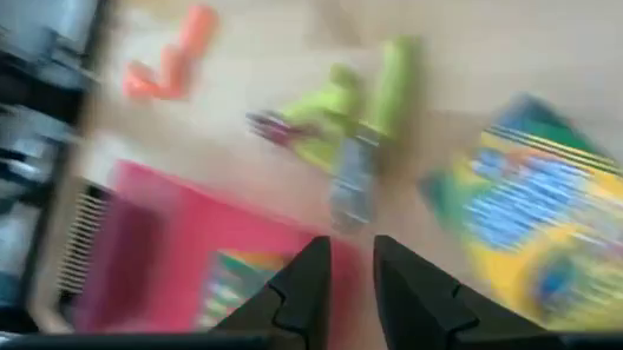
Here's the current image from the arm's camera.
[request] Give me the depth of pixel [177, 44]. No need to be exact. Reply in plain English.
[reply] Its depth is about 46 centimeters.
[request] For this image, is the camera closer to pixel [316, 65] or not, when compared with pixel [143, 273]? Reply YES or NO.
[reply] YES.
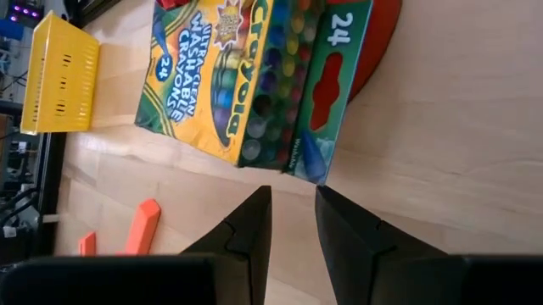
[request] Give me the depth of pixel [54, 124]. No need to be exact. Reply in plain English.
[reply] Its depth is about 35 centimeters.
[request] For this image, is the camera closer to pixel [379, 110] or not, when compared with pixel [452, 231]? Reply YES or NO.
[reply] NO.
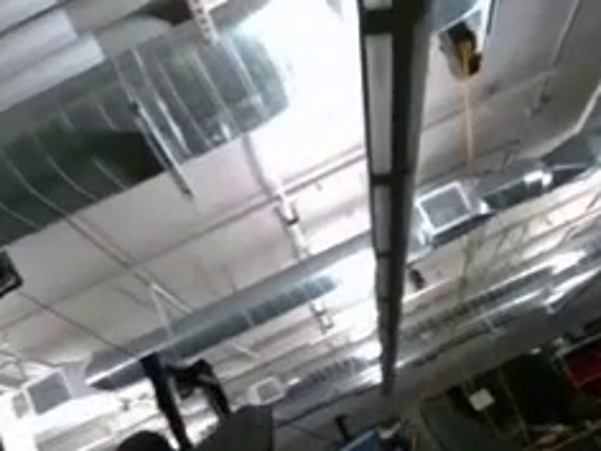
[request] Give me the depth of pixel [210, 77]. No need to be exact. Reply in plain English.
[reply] Its depth is about 295 centimeters.
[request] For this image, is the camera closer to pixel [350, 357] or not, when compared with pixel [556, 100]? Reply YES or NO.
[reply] NO.
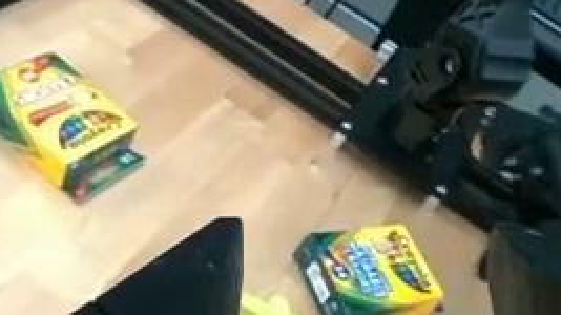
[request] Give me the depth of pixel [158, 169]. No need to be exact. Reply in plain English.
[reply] Its depth is about 55 centimeters.
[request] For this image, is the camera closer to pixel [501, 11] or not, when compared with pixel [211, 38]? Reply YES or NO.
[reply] YES.
